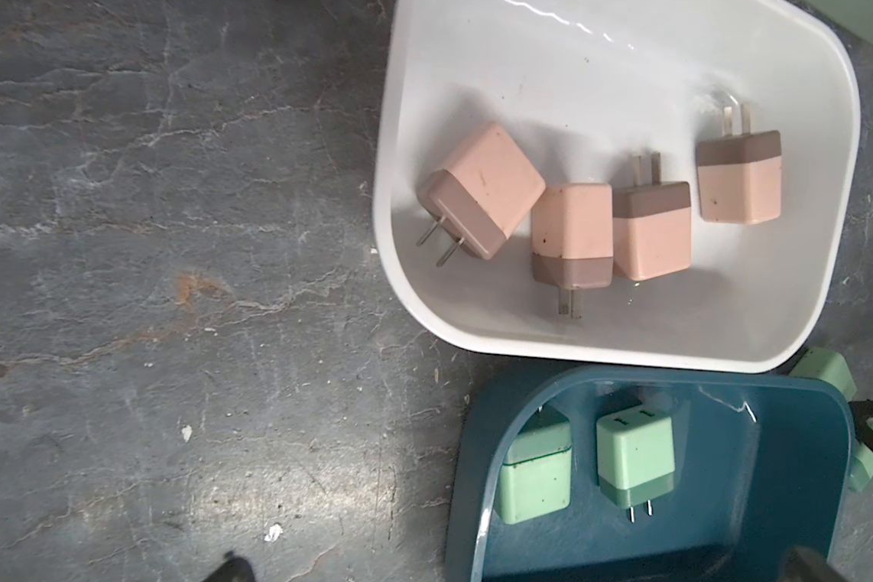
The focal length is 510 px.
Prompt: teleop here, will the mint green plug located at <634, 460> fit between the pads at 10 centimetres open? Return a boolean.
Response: true

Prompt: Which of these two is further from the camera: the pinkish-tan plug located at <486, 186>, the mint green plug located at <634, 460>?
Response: the mint green plug

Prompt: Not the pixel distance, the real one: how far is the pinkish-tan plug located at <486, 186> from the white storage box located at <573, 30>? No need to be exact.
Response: about 10 centimetres

